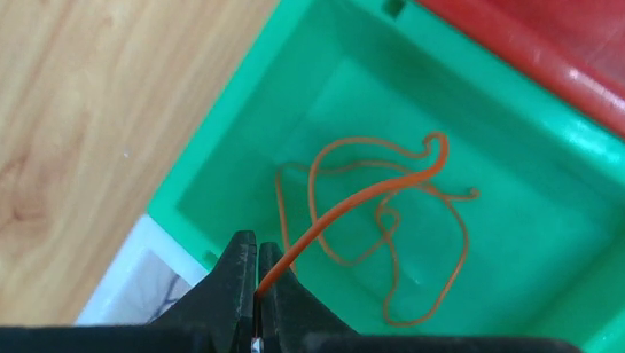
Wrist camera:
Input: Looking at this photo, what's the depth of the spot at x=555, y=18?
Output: about 8.6 in
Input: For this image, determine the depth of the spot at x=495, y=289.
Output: about 9.3 in
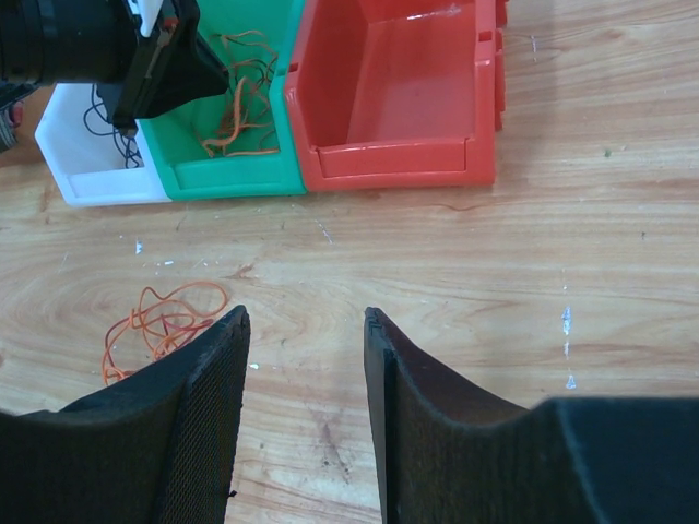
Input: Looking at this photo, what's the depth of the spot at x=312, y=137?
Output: about 11.7 in
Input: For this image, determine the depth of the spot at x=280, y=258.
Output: about 13.3 in
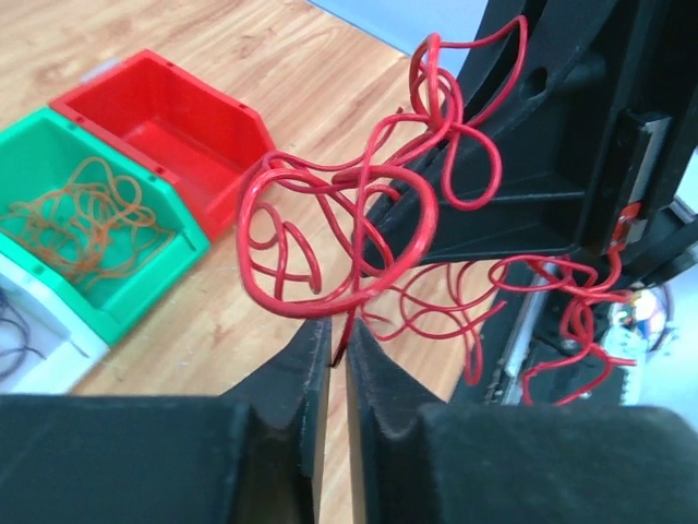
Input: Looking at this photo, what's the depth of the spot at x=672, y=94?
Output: about 5.4 in
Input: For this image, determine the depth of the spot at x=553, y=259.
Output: about 6.9 in
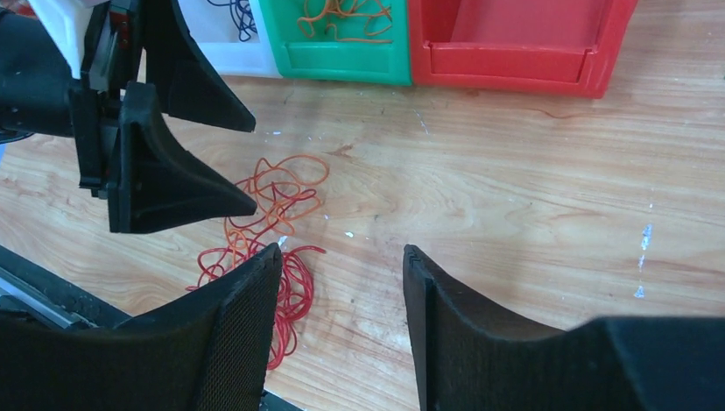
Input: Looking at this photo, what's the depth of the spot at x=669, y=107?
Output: about 8.9 in
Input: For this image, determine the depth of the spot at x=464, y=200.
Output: about 10.5 in
